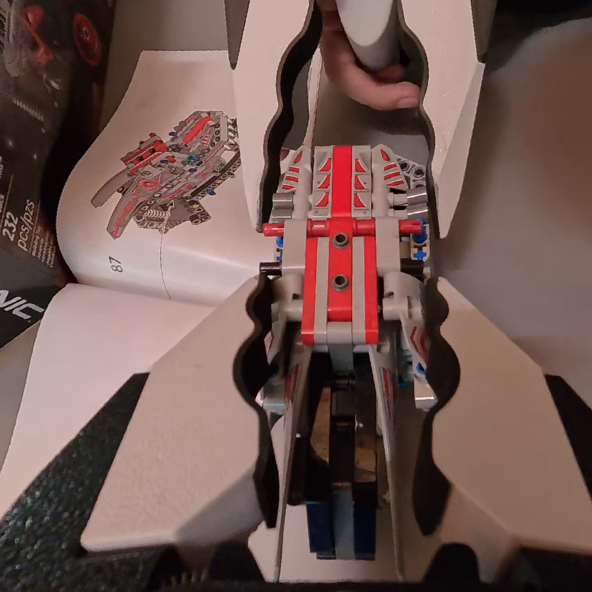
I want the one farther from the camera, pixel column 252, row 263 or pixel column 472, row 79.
pixel column 252, row 263
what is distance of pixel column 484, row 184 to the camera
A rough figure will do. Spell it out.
twenty-four centimetres
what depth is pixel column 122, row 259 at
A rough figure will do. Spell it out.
twenty-four centimetres
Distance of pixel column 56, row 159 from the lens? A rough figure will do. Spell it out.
twenty-six centimetres
